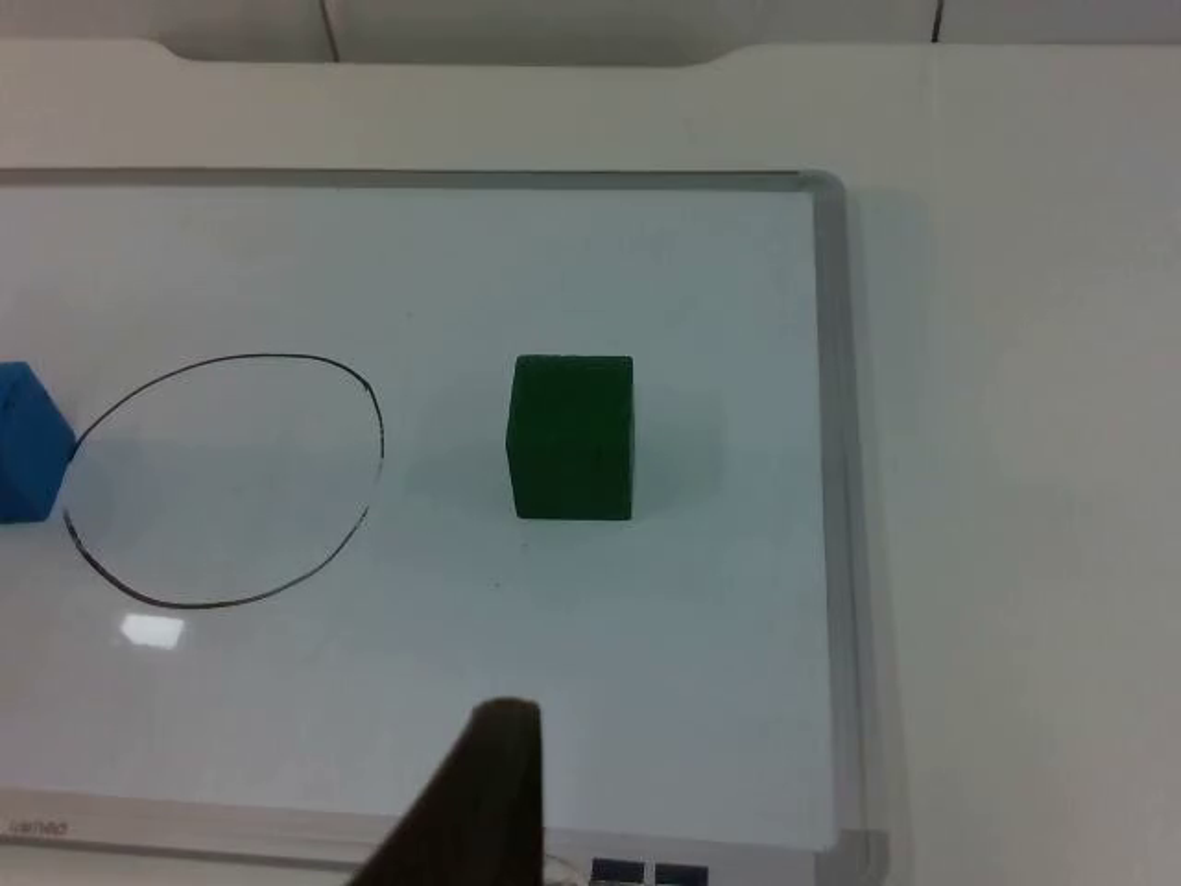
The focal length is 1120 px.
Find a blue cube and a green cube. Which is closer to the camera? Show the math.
Blue cube: at (34, 432), depth ≈ 48.6 cm
Green cube: at (572, 425), depth ≈ 43.2 cm
Depths: 43.2 < 48.6
Closer: green cube
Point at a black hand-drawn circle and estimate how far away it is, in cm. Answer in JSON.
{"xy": [113, 580], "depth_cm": 46.8}
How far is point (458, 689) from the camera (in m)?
0.423
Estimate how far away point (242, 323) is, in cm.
56.4
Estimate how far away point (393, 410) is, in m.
0.517
